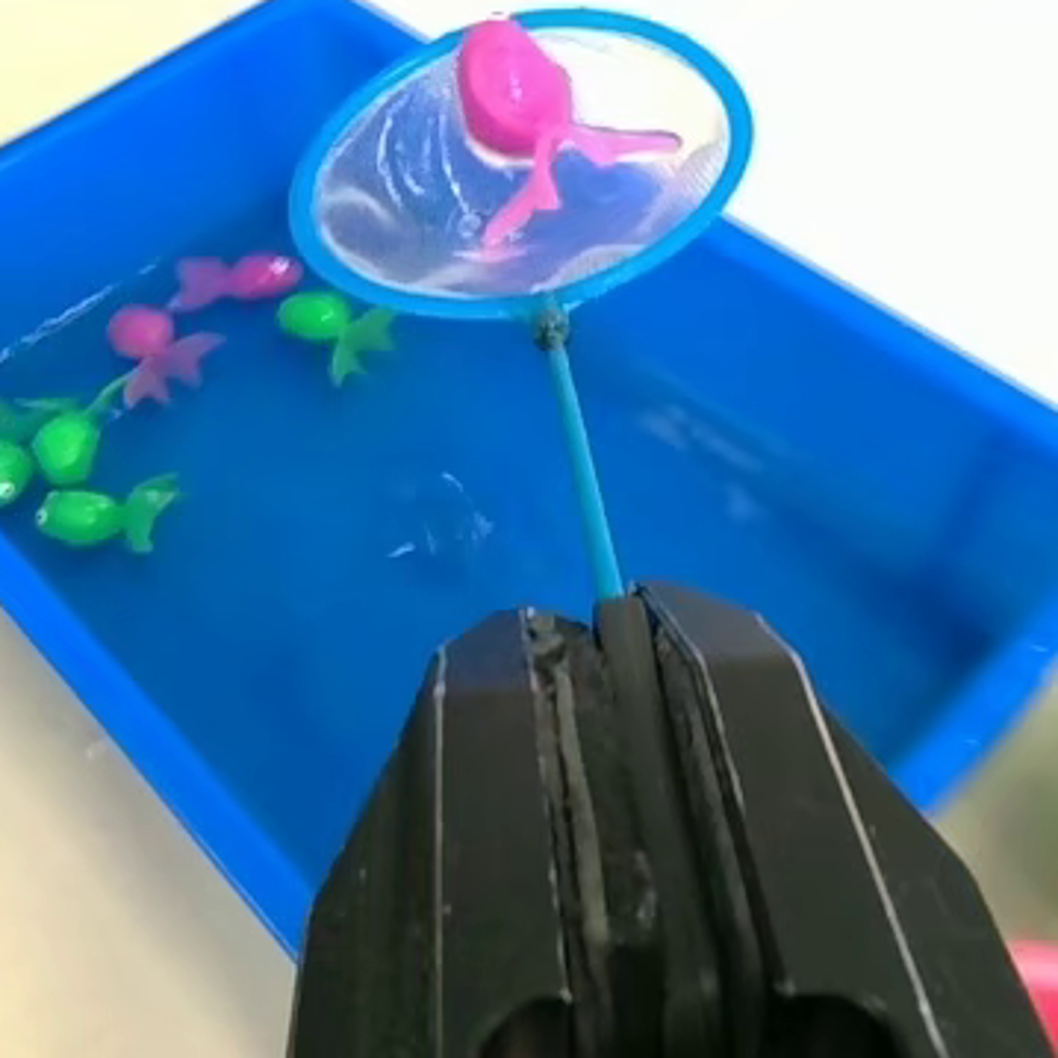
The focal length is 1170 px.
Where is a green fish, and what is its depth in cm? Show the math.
Position in the image: (75, 514)
Edge pixels: (40, 529), (157, 513)
Apparent size = sqrt((157 - 40)^2 + (529 - 513)^2) = 118 px
Real size: about 3.0 cm
Distance from the camera = focal length * real size / apparent size = 1170 * 3.0 / 118 = 29.7 cm
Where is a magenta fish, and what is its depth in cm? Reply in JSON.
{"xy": [145, 337], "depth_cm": 34.0}
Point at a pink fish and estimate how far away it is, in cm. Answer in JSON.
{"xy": [514, 86], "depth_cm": 19.2}
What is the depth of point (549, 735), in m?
0.070
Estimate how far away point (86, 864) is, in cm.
28.0
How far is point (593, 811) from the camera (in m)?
0.067
